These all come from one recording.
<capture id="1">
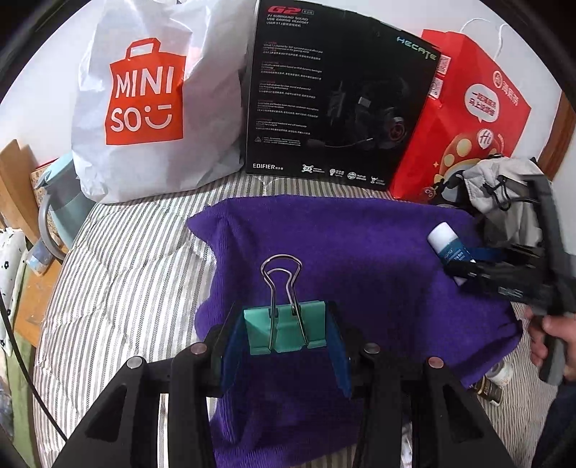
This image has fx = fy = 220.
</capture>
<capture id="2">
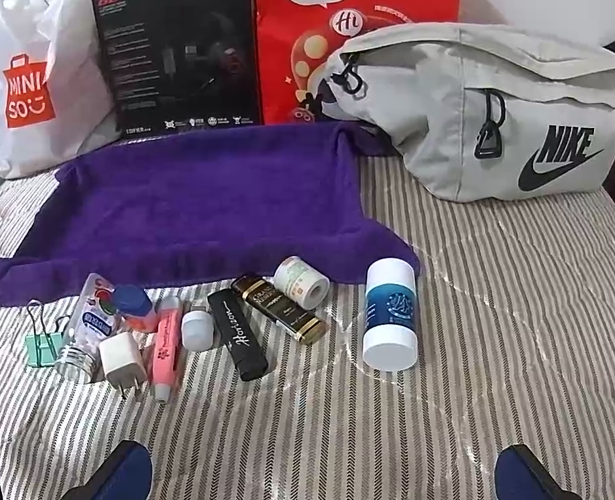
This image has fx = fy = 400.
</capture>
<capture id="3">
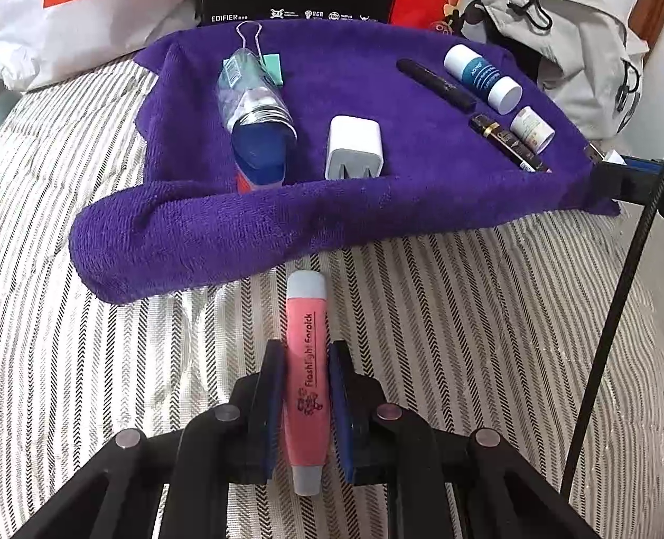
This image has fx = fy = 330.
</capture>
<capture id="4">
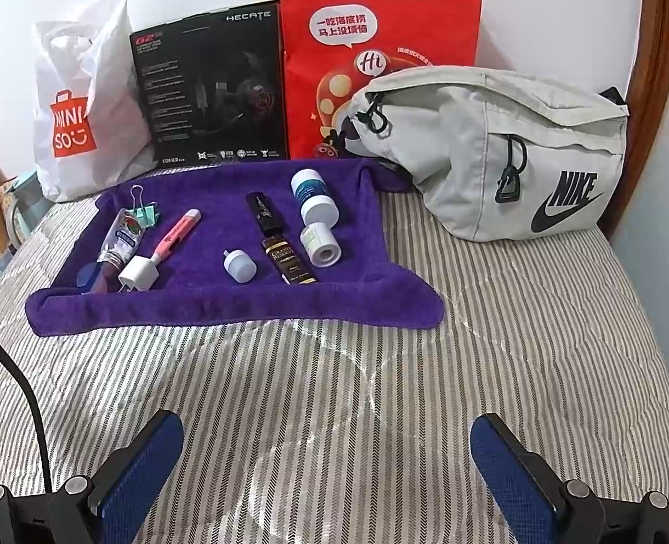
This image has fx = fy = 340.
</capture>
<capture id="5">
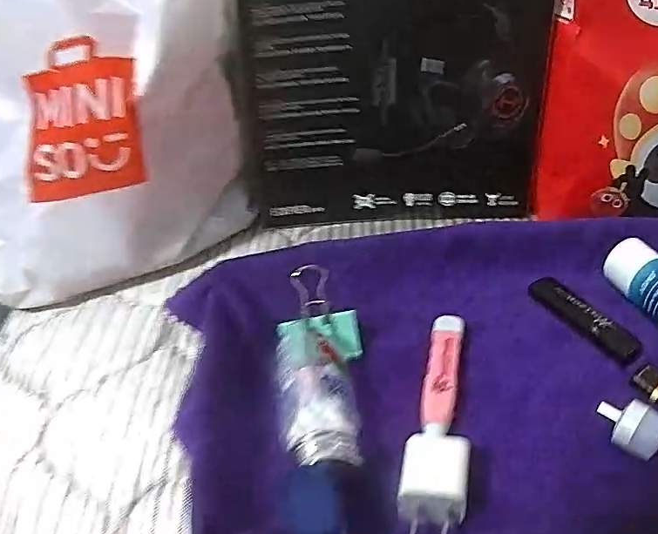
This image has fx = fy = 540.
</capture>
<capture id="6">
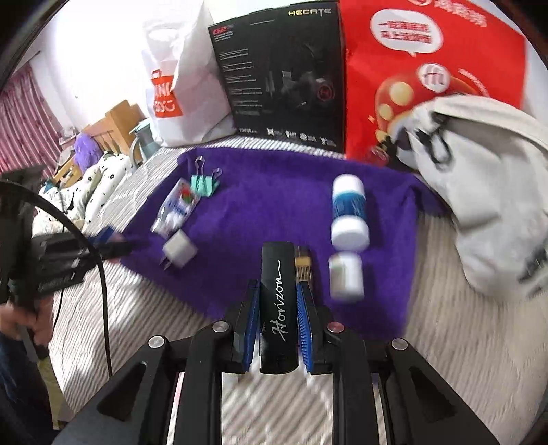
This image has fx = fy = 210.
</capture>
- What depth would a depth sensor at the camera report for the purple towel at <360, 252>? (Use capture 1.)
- Seen from the camera, the purple towel at <360, 252> lies at a depth of 220 mm.
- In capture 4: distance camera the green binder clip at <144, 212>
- The distance between the lens and the green binder clip at <144, 212> is 355 mm.
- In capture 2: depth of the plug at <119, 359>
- Measured from the camera, the plug at <119, 359> is 247 mm away.
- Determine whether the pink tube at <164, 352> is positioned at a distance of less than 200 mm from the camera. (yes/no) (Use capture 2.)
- no
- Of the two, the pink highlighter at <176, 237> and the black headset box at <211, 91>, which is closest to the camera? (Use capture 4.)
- Comparing how far the pink highlighter at <176, 237> and the black headset box at <211, 91> are from the camera, the nearer is the pink highlighter.
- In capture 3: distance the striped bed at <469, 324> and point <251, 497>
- The 3D distance between the striped bed at <469, 324> and point <251, 497> comes to 123 mm.
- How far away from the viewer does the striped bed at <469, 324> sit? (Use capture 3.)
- The camera's distance to the striped bed at <469, 324> comes out to 146 mm.
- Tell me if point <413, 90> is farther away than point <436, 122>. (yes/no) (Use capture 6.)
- yes
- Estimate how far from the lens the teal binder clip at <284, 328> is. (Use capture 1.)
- From where the picture was taken, the teal binder clip at <284, 328> is about 108 mm away.
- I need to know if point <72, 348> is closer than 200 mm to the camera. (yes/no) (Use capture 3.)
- yes
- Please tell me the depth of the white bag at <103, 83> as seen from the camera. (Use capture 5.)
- The photo places the white bag at <103, 83> at a depth of 296 mm.
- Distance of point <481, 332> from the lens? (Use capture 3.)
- The z-distance from the camera to point <481, 332> is 145 mm.
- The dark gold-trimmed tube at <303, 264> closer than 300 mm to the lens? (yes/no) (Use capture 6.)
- yes
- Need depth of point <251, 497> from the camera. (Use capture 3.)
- Judging by eye, point <251, 497> is 97 mm from the camera.
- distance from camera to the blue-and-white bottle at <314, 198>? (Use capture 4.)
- The photo places the blue-and-white bottle at <314, 198> at a depth of 328 mm.
